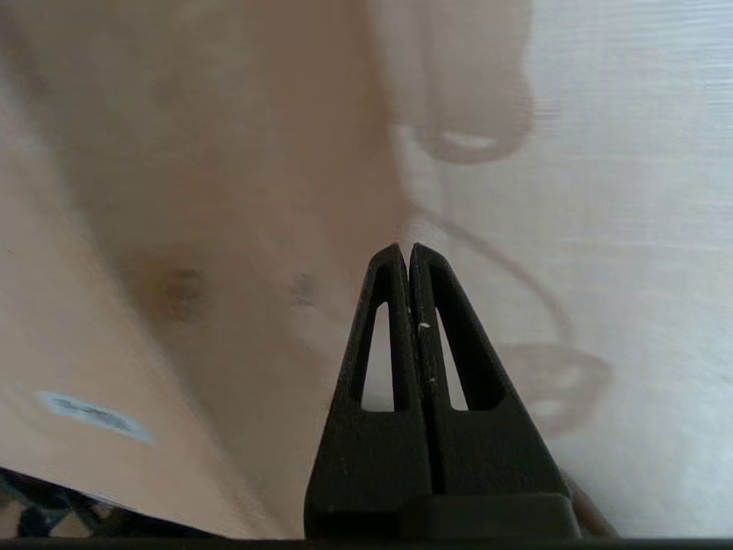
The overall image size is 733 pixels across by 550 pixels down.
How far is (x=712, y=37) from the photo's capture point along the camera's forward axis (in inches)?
6.16

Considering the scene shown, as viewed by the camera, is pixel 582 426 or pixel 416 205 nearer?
pixel 416 205

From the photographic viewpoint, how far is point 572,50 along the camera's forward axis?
6.77 inches

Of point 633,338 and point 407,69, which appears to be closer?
point 407,69

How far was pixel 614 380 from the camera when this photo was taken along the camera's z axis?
0.958 ft

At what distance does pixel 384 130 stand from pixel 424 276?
124mm

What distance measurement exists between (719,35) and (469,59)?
0.080 m

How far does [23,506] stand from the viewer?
33.95 inches

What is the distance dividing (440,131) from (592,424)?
23.9 centimetres

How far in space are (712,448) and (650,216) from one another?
199 mm

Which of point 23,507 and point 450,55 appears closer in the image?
point 450,55

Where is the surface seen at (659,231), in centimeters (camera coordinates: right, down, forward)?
(12.8, -1.9, 21.2)

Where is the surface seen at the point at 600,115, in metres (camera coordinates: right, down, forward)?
(0.089, -0.060, 0.185)

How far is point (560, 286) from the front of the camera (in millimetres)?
252

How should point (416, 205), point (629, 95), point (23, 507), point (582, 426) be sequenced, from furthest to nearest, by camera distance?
point (23, 507)
point (582, 426)
point (416, 205)
point (629, 95)

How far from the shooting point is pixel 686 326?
0.245m

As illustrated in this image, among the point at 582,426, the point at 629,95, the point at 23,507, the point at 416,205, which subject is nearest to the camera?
the point at 629,95

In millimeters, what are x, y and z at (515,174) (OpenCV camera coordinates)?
(65, -44, 215)

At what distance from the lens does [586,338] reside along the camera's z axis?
27.5 centimetres

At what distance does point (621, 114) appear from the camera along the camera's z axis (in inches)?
7.19

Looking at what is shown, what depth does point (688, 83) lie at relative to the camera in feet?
0.552

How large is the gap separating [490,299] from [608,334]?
0.066m

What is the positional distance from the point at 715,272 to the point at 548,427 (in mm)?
175
